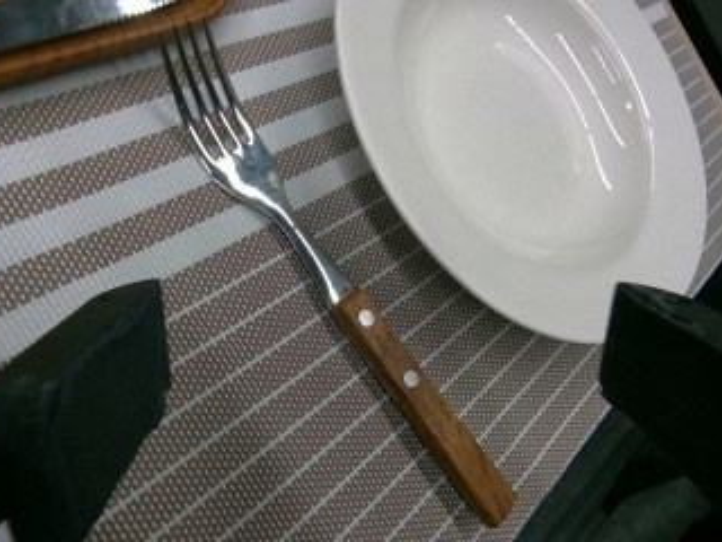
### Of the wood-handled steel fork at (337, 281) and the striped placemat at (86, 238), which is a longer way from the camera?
the wood-handled steel fork

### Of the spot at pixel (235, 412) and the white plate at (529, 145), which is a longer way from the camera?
the white plate at (529, 145)

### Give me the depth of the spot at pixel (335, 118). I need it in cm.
20 centimeters

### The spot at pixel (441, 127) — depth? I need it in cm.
22 centimeters

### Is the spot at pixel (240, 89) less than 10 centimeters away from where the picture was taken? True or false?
false

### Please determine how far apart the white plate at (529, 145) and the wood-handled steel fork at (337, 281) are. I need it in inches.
5 inches

